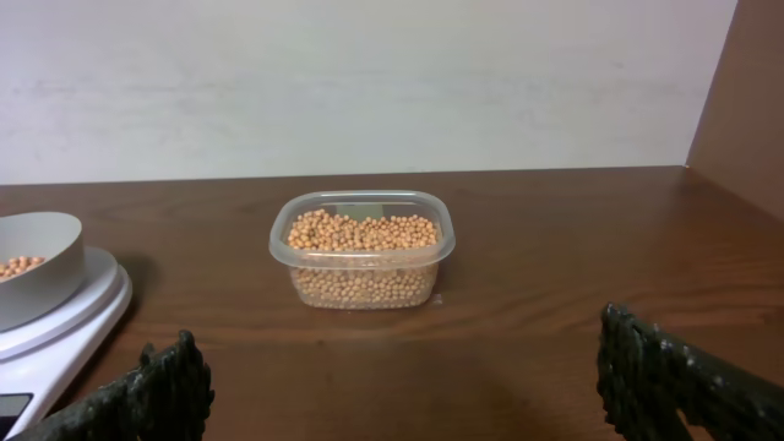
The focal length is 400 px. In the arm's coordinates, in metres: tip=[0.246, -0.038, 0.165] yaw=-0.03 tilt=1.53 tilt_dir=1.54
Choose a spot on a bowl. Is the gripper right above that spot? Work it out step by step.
Bowl: at (39, 234)
Spot straight below the gripper: below the image
Gap right in the image ≈ -0.320 m
Gap up in the image ≈ 0.246 m
Image right, in the arm's axes = (cos(yaw), sin(yaw)) = (cos(-0.03), sin(-0.03)) = (1.000, -0.030)
Image up, in the arm's axes = (-sin(yaw), cos(yaw)) = (0.030, 1.000)
Move = gap right × image right + gap up × image up = -0.320 × (1.000, -0.030) + 0.246 × (0.030, 1.000) = (-0.313, 0.256) m
Target = tip + move = (0.246, -0.038) + (-0.313, 0.256) = (-0.067, 0.218) m
Length of the move = √((-0.313)² + 0.256²) = 0.404 m
Lined up (within 0.02 m)? 0.404 ≥ 0.02, so no
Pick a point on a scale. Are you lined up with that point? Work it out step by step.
Scale: at (47, 348)
Spot straight below the gripper: below the image
Gap right in the image ≈ -0.258 m
Gap up in the image ≈ 0.151 m
Image right, in the arm's axes = (cos(yaw), sin(yaw)) = (cos(-0.03), sin(-0.03)) = (1.000, -0.030)
Image up, in the arm's axes = (-sin(yaw), cos(yaw)) = (0.030, 1.000)
Move = gap right × image right + gap up × image up = -0.258 × (1.000, -0.030) + 0.151 × (0.030, 1.000) = (-0.253, 0.159) m
Target = tip + move = (0.246, -0.038) + (-0.253, 0.159) = (-0.007, 0.121) m
Length of the move = √((-0.253)² + 0.159²) = 0.299 m
Lined up (within 0.02 m)? 0.299 ≥ 0.02, so no
